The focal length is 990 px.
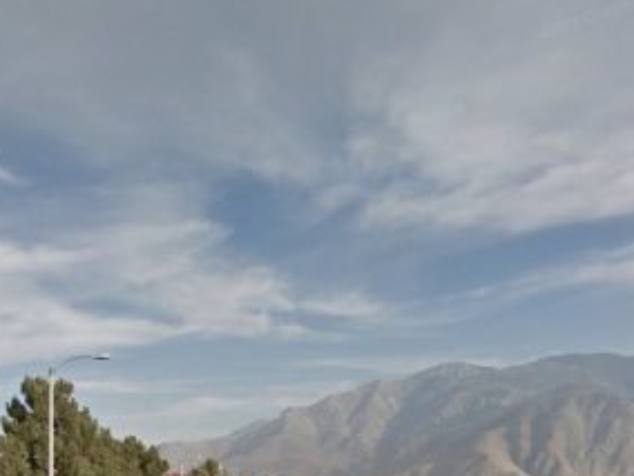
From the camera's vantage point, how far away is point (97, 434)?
56.6m

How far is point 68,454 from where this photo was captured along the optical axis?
156ft

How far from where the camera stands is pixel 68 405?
50.1 m

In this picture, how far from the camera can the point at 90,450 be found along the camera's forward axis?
5205 centimetres

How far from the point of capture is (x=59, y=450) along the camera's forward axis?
47.1 m

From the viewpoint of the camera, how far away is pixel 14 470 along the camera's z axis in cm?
4195
